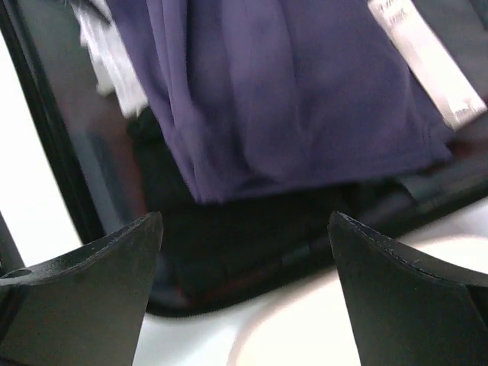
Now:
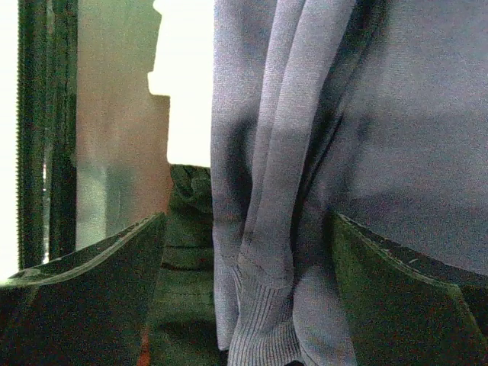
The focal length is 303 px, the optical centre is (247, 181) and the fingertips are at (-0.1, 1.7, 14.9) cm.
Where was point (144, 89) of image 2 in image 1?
[97, 95]
